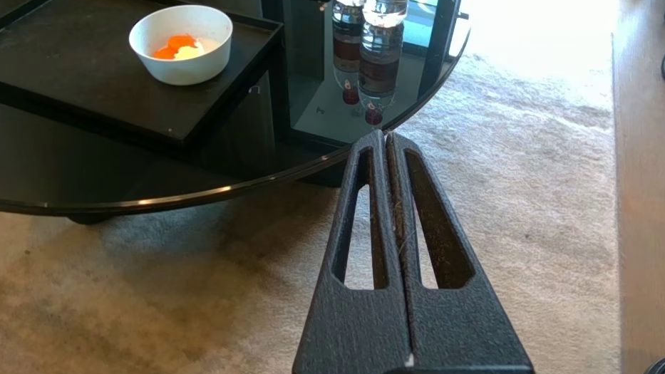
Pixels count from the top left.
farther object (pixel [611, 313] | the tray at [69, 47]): Pixel [611, 313]
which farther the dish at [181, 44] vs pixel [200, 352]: Pixel [200, 352]
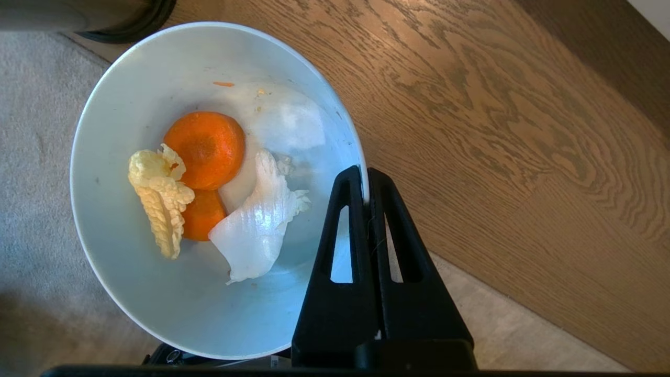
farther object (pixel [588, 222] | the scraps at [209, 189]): Pixel [588, 222]
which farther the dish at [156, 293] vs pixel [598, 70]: Pixel [598, 70]
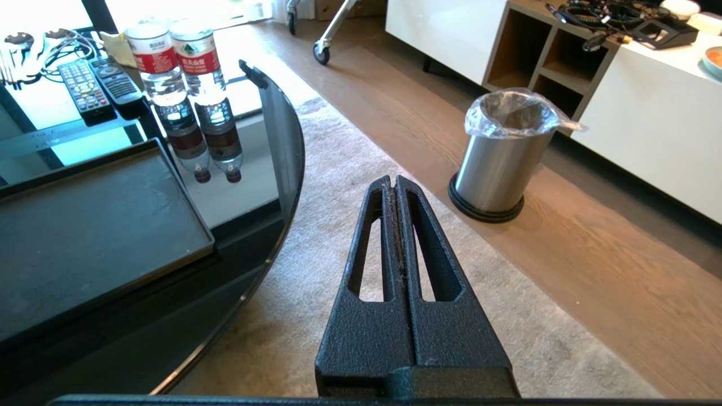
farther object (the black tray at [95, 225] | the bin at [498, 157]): The bin
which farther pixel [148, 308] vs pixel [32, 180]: Pixel [32, 180]
